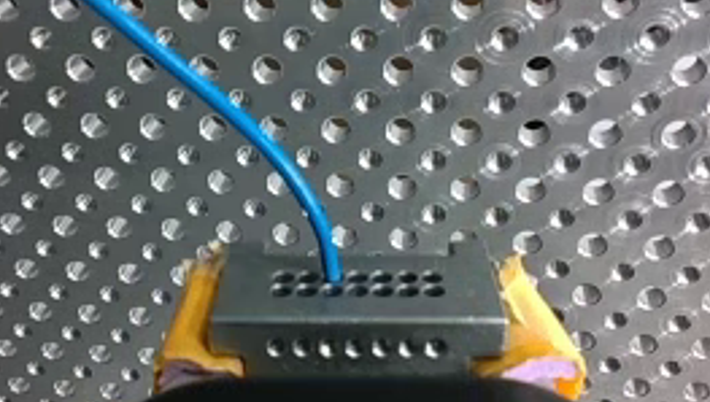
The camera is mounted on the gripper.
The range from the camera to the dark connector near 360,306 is 0.114 meters.
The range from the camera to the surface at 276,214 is 0.272 meters.
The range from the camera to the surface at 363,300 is 0.116 meters.
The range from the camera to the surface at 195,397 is 0.082 meters.
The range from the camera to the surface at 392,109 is 0.246 meters.
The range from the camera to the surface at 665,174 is 0.245 meters.
